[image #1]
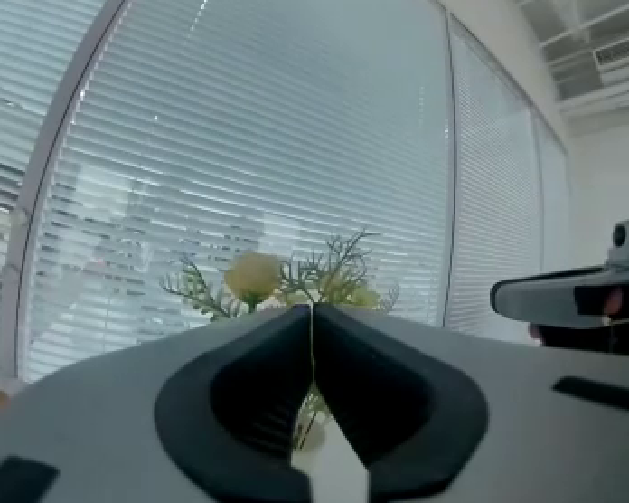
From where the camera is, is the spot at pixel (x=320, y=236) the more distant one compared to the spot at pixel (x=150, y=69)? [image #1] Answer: yes
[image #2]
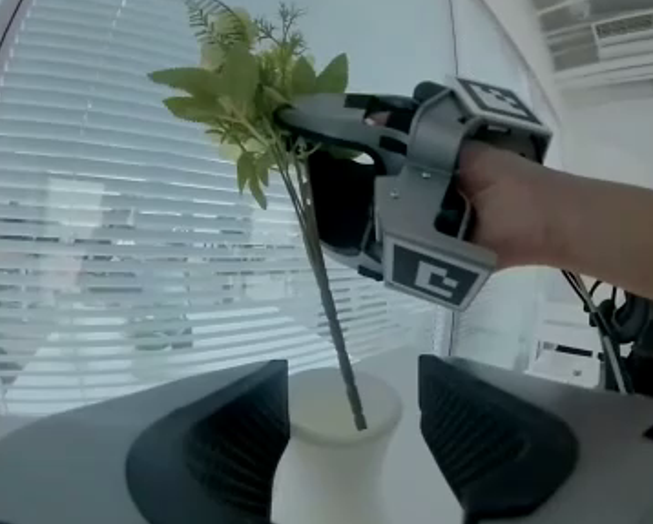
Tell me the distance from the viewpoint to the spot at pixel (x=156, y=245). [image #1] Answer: roughly 463 mm
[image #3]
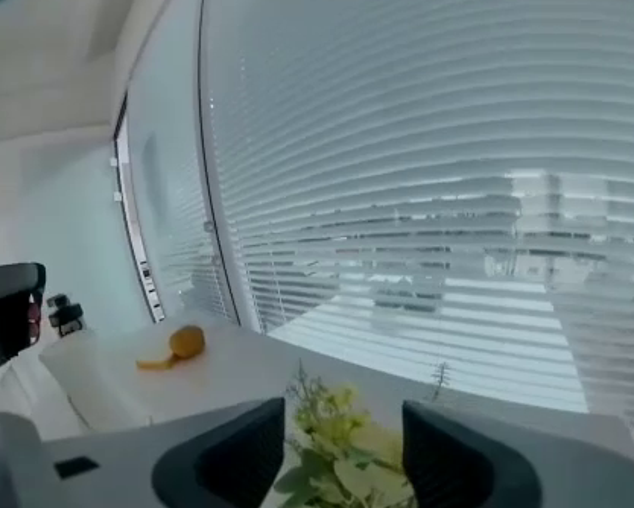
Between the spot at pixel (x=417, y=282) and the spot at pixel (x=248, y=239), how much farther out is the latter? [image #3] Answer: roughly 255 mm
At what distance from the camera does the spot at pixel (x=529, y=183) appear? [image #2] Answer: roughly 124 mm
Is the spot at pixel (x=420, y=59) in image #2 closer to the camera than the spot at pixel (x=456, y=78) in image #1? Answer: yes
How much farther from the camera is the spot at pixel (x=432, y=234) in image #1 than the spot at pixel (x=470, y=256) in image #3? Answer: 582 mm
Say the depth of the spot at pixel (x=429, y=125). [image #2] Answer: roughly 135 mm
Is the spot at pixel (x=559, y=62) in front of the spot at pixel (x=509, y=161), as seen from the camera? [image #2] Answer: no
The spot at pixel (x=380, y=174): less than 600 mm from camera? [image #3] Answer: yes
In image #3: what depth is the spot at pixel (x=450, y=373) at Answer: roughly 291 mm
